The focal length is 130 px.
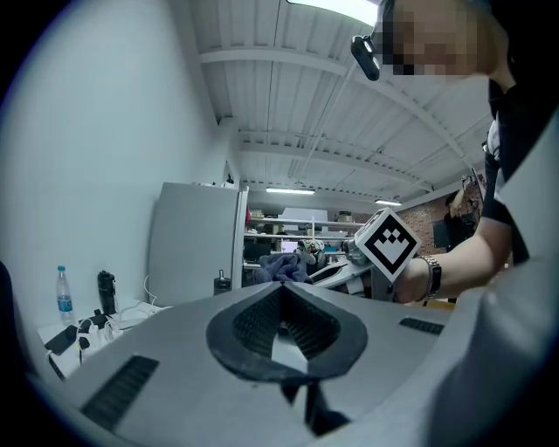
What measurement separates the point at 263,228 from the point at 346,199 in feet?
9.32

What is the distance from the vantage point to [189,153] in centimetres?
103.1

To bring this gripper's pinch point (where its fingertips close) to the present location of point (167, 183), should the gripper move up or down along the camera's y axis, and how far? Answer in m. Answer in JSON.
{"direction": "up", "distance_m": 0.267}

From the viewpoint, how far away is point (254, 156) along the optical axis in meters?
2.55

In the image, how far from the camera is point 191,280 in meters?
0.61

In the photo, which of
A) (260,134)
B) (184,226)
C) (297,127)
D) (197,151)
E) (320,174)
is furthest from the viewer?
(320,174)

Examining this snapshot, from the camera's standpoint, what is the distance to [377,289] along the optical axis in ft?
0.44

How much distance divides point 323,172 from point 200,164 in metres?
2.64

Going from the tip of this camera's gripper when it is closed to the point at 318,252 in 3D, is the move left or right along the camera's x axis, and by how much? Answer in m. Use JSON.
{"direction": "right", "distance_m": 0.484}

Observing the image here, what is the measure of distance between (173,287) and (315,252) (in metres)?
1.48

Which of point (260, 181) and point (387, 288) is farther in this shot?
point (260, 181)

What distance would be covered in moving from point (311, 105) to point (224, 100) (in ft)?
3.81

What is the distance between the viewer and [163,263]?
1.887 ft

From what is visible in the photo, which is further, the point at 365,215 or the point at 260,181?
the point at 365,215

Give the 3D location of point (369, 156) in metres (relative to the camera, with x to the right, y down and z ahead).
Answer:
(1.814, -1.240, 2.205)

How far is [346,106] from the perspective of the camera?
1334 mm

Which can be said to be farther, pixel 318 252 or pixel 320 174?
pixel 320 174

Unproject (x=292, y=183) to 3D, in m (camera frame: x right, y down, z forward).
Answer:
(0.350, -0.968, 3.609)

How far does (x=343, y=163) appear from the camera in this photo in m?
2.29

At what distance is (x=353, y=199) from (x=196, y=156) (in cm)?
423.2

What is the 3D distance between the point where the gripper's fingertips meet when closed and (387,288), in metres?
0.13

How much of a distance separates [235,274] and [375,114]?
2.47m

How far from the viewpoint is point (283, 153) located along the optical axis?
85.44 inches

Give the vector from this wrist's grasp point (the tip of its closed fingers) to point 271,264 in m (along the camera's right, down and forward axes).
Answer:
(-0.021, 0.019, 0.087)

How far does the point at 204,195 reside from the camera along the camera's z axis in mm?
721

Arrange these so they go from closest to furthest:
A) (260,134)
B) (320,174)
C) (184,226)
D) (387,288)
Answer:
(387,288) < (184,226) < (260,134) < (320,174)

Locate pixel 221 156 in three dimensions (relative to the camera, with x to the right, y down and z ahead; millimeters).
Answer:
(-704, -746, 1434)
